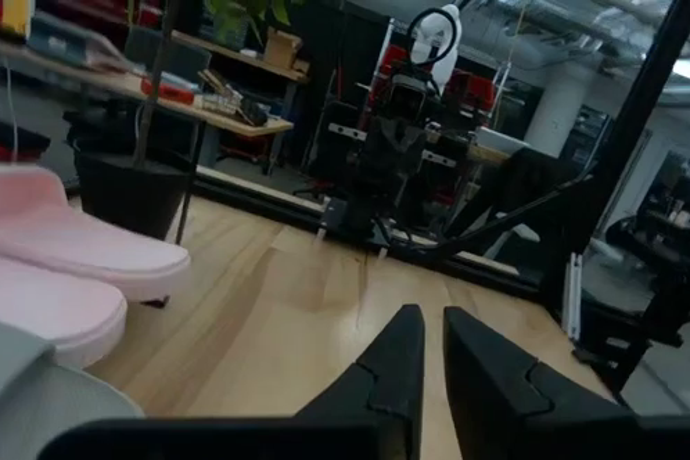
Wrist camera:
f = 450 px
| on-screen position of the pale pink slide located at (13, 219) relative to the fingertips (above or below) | Above. |
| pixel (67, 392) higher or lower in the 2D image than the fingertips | Lower. |
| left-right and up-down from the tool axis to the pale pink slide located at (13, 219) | Left: 11.8 in and down: 1.4 in. |
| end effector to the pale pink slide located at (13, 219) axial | 8.9 in. |
